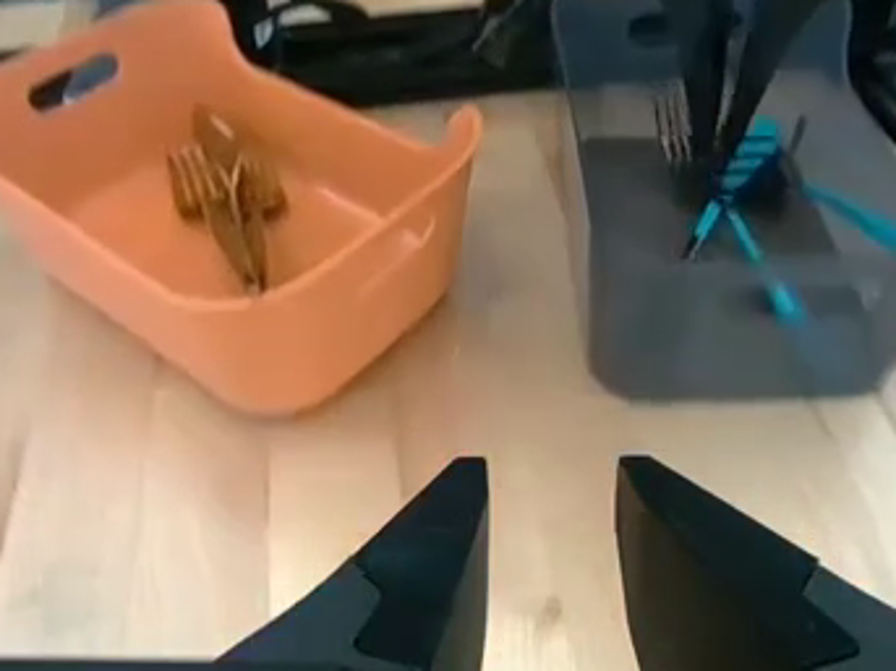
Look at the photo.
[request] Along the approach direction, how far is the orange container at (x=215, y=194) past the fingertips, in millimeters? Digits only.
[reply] 300
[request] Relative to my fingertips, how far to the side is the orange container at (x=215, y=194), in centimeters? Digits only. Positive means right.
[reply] -13
